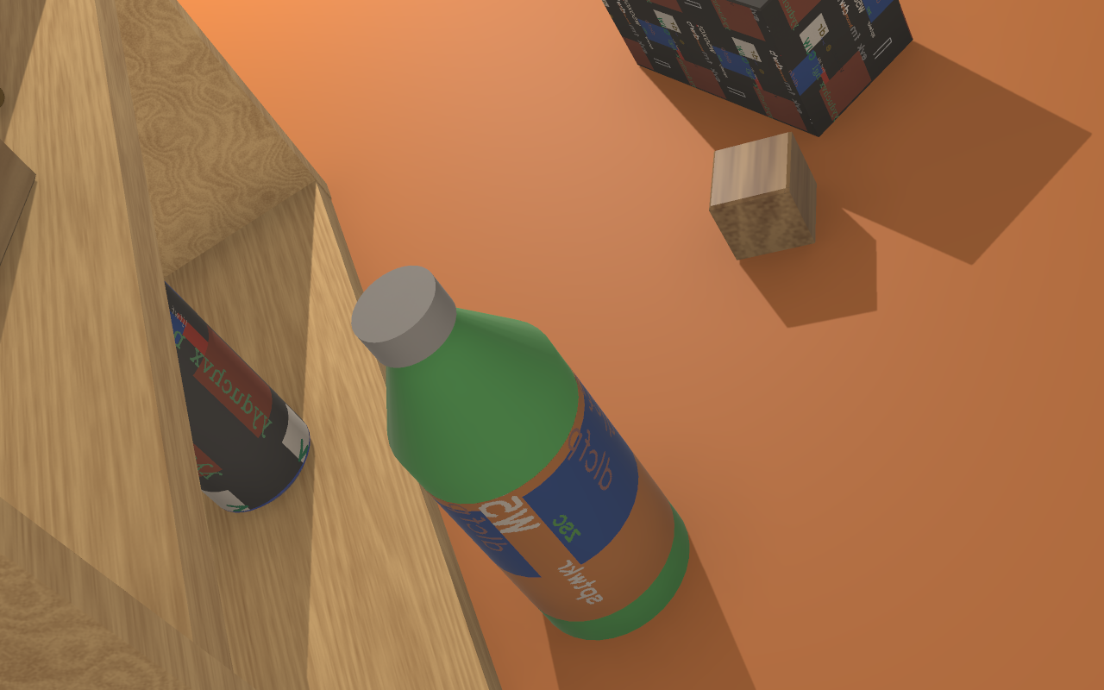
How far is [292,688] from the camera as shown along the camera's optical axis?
1.862 ft

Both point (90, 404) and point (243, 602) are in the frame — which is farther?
point (243, 602)

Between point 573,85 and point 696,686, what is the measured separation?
358 mm

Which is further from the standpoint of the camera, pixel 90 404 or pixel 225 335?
pixel 225 335

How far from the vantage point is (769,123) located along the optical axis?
66.7 cm

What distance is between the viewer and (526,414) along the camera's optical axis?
1.493ft

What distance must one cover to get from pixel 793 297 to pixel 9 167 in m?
0.30

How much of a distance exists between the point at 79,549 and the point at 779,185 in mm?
328

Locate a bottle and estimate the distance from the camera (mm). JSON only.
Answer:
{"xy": [522, 458], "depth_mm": 458}

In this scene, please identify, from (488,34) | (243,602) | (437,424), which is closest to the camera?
(437,424)

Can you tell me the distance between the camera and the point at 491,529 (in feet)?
1.58

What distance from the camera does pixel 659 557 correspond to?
520 millimetres

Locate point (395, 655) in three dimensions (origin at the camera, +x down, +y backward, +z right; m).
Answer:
(0.119, -0.554, -0.060)

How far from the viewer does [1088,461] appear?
0.49m

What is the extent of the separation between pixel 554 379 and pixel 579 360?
6.52 inches

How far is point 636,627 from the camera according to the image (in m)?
0.53

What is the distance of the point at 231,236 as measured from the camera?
0.79 meters

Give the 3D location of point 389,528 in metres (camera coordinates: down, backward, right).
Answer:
(0.075, -0.597, -0.067)
